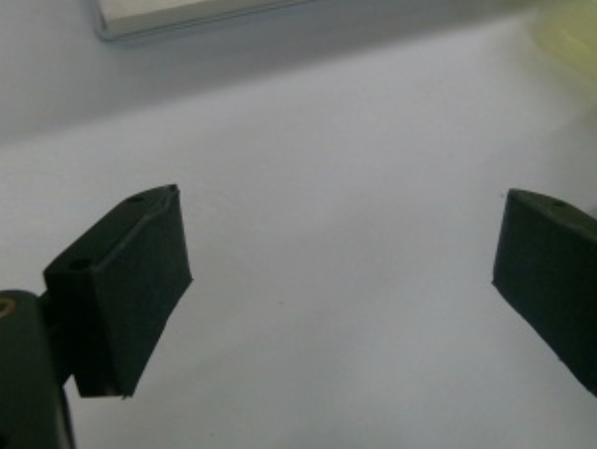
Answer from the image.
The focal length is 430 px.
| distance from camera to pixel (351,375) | 0.161 metres |
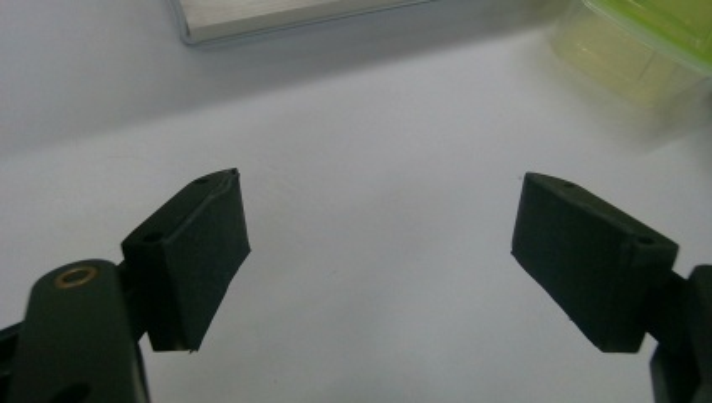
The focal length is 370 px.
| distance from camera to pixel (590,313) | 0.082 metres |
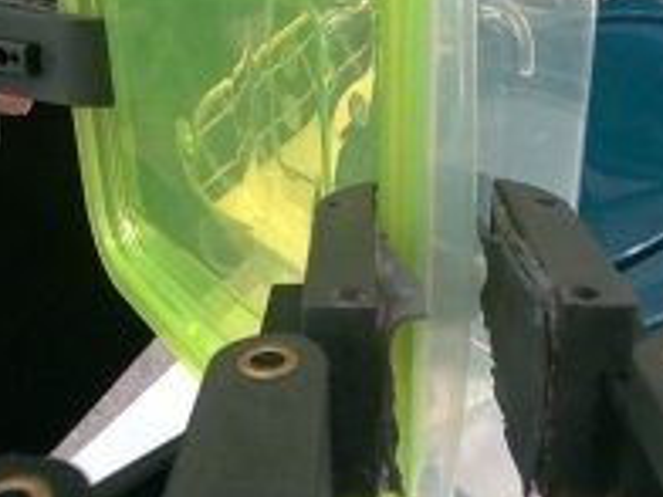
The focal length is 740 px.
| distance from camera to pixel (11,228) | 1.230 metres |
